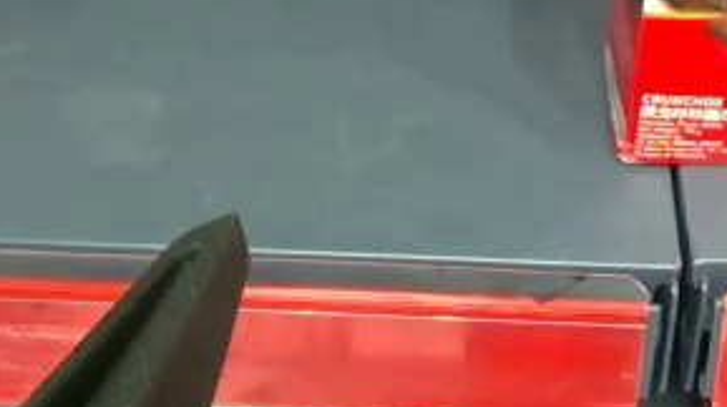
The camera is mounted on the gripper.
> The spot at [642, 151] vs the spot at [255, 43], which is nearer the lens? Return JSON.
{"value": "spot at [642, 151]"}
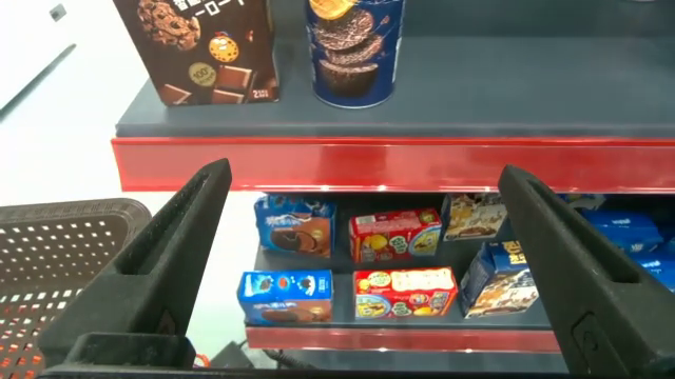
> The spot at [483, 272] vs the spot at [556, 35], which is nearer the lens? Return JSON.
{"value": "spot at [556, 35]"}
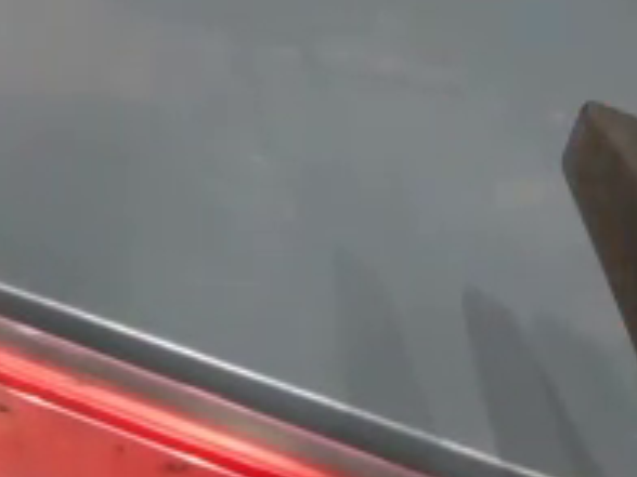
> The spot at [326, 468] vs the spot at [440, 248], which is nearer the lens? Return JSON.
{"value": "spot at [326, 468]"}
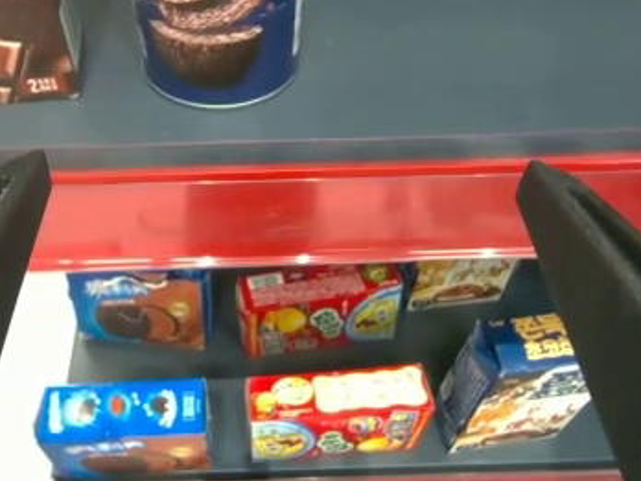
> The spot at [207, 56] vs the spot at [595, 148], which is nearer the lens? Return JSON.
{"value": "spot at [207, 56]"}
